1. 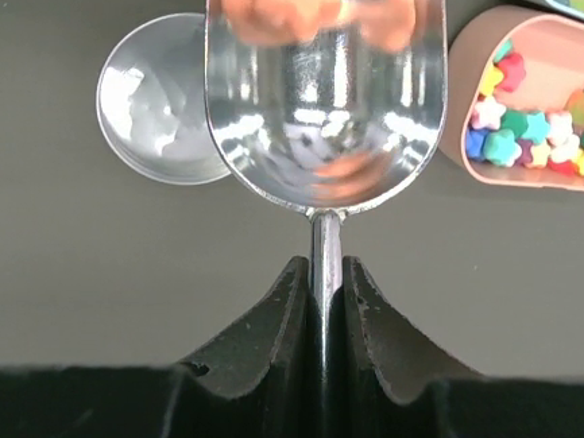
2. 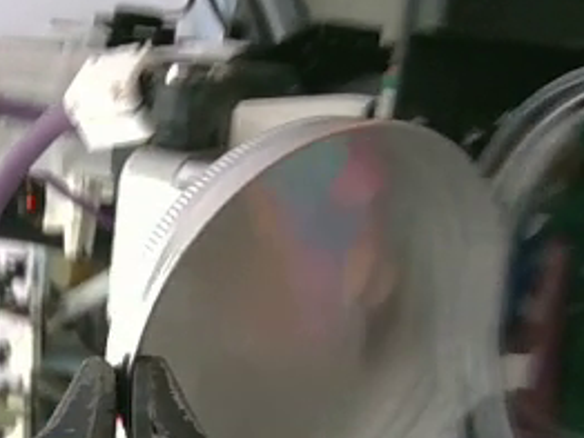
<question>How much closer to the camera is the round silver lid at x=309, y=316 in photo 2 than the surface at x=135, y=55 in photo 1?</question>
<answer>8.8 cm</answer>
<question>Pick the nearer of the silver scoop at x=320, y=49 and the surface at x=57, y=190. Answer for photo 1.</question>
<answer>the silver scoop at x=320, y=49</answer>
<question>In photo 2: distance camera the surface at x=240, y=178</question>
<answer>14.1 cm</answer>
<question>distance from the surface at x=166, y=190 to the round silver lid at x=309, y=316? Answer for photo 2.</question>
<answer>4.2 cm</answer>
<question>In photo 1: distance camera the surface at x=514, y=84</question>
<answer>31.3 cm</answer>
